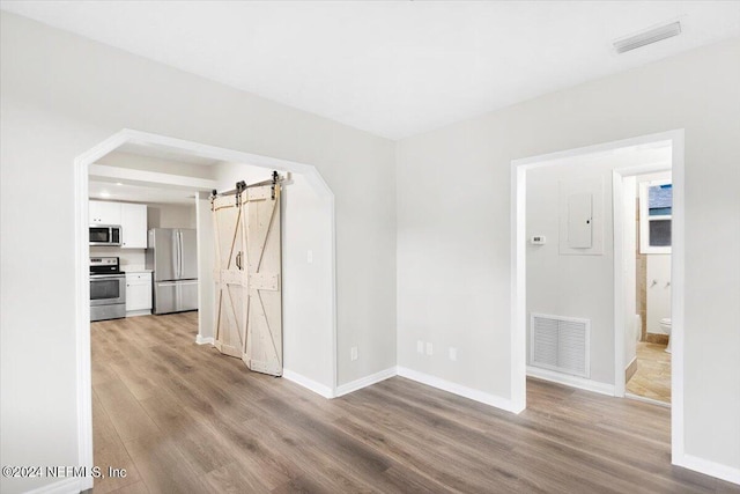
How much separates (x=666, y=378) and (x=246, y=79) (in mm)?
5017

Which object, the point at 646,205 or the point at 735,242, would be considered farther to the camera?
the point at 646,205

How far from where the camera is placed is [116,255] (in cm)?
790

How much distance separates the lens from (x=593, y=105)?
267 centimetres

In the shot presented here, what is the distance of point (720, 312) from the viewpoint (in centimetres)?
218

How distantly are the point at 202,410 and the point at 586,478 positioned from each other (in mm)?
2989

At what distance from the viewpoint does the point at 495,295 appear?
3.24m

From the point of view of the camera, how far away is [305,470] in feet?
7.60

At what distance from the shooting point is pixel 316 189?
3.42 m

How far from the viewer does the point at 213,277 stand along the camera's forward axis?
5391mm

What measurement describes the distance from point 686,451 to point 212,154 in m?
3.76

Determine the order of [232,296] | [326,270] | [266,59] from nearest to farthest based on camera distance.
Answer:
[266,59]
[326,270]
[232,296]

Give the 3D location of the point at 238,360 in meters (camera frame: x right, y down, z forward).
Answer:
(-1.72, 1.48, 4.66)

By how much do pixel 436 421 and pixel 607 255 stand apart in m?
2.28

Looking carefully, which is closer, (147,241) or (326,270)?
(326,270)

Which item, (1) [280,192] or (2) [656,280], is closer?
(1) [280,192]

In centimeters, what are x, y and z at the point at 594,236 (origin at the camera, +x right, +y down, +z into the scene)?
(223, -10, 353)

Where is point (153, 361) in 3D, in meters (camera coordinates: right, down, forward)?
(-2.73, 1.44, 4.50)

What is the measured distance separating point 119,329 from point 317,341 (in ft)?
15.8

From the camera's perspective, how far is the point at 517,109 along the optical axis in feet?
10.2

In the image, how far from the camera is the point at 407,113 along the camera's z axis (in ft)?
10.9

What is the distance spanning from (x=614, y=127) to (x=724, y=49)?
2.16 feet

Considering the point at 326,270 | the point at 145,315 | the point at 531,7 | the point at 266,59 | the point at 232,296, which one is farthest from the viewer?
the point at 145,315
